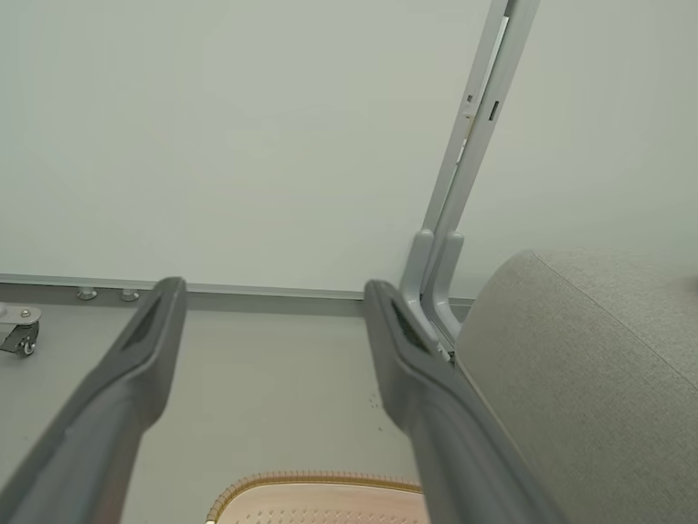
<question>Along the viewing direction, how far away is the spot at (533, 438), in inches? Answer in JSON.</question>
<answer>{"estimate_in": 24}</answer>
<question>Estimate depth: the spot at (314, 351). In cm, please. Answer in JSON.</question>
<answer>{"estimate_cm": 89}</answer>
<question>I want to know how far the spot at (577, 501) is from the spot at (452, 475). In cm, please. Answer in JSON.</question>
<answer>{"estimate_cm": 58}</answer>
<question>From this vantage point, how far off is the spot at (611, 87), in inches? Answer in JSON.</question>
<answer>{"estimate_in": 36}</answer>
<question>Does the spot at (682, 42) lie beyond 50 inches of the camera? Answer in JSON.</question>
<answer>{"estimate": false}</answer>
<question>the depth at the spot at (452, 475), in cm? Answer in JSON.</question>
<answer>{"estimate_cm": 7}</answer>
